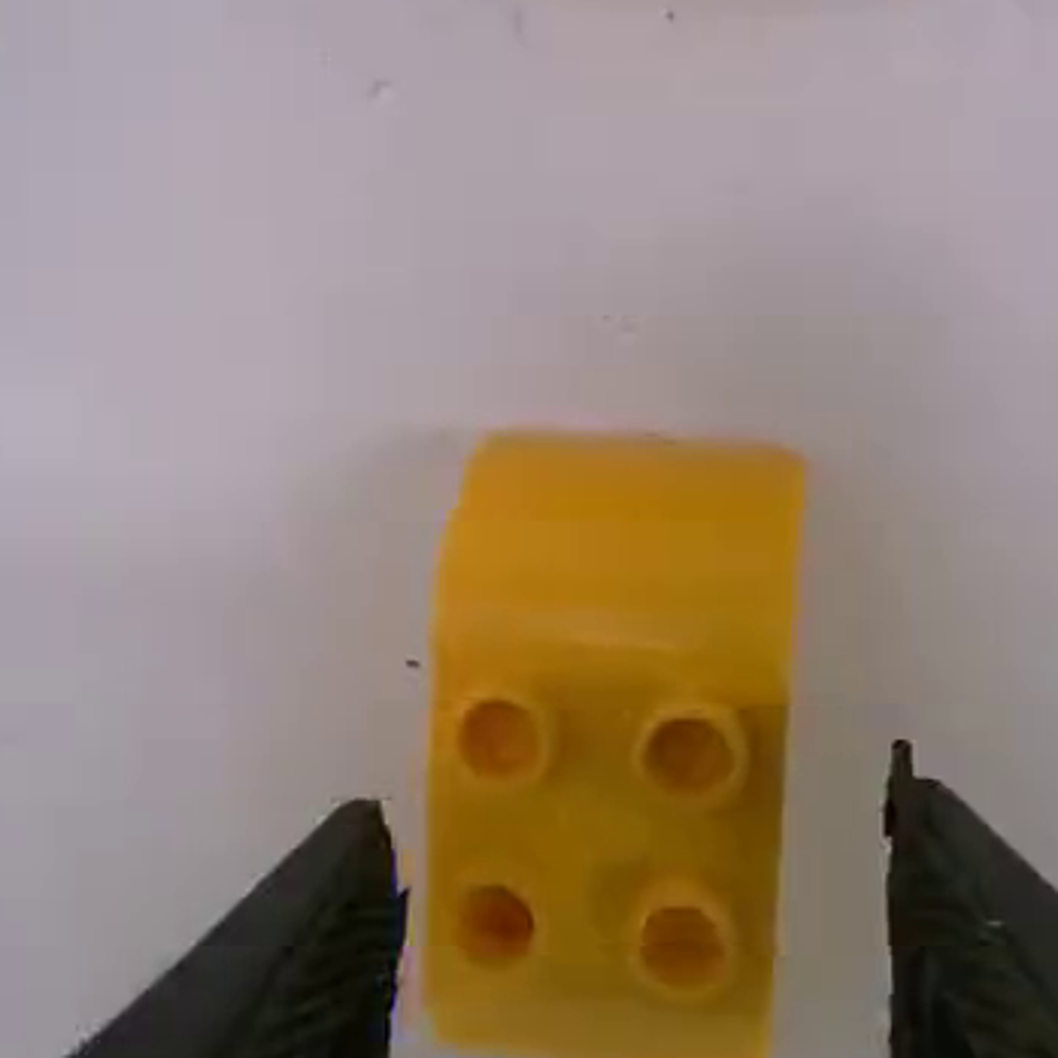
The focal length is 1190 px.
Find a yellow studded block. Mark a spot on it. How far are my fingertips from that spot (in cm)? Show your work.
Where the fingertips would meet: at (641, 853), depth: about 9.5 cm
Yellow studded block: at (619, 571), depth: about 10.0 cm
Ahead = object depth - fingertip depth = 10.0 - 9.5 = 0.5 cm
Right of the fingertips: about -0.2 cm
Down from the fingertips: about -2.2 cm
Total distance = sqrt(ahead^2 + right^2 + down^2) = sqrt(0.5^2 + (-0.2)^2 + (-2.2)^2) = 2.3 cm
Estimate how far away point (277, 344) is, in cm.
12.5
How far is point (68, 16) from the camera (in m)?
0.126
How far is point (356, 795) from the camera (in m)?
0.128
